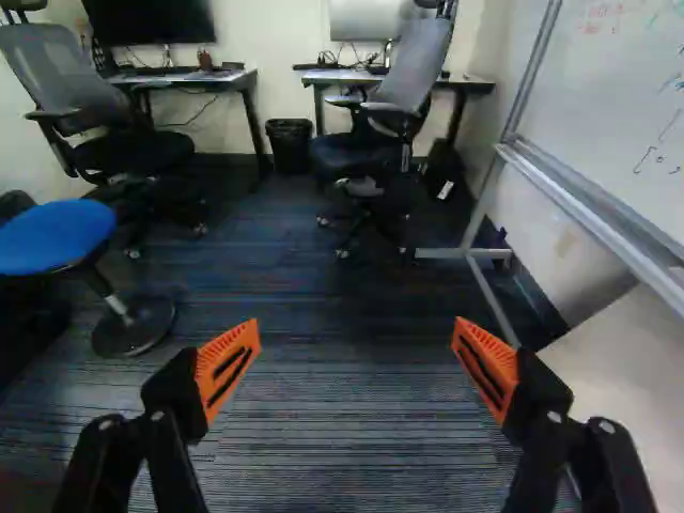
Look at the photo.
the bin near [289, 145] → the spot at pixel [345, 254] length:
1.242 m.
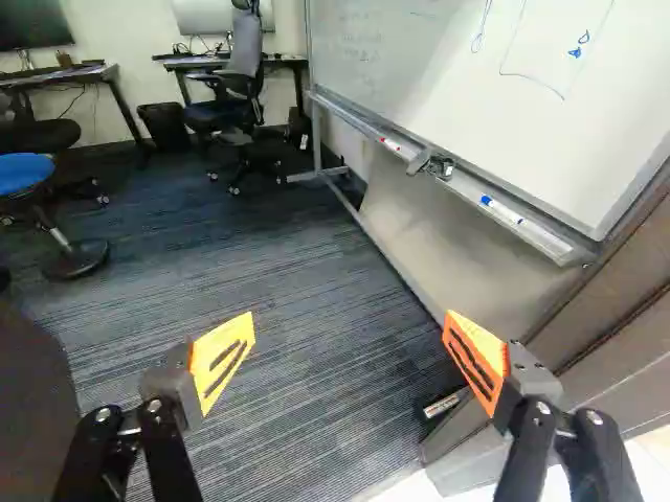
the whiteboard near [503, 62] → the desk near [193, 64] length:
2.404 m.
